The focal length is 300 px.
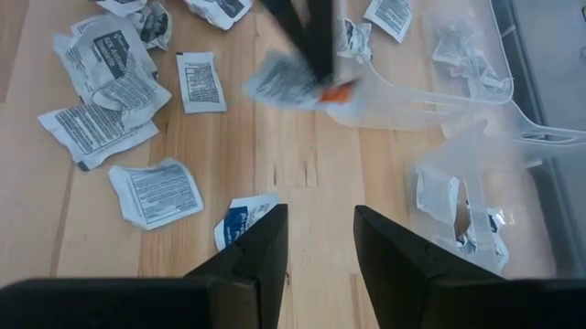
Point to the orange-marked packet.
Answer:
(287, 82)

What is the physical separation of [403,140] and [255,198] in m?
0.16

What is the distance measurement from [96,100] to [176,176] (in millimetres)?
74

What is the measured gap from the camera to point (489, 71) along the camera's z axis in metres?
0.35

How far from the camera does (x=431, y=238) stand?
0.864ft

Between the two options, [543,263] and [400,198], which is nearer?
[400,198]

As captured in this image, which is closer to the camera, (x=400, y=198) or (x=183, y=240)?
(x=183, y=240)

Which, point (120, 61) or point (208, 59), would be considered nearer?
point (120, 61)

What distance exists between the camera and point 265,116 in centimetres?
24.9

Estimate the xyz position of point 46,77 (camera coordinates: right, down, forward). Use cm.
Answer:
(-16.9, -6.0, 20.2)

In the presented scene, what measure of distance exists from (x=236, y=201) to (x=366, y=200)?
113mm

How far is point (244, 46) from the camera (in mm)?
262

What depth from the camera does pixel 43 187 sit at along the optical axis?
0.18 metres

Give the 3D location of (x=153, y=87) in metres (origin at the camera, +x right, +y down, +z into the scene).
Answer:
(-0.102, -0.057, 0.217)

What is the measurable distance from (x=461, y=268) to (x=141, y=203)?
0.636 ft

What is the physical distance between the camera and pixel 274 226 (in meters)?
0.09

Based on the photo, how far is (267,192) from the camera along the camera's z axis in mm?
232

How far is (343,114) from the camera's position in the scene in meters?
0.28
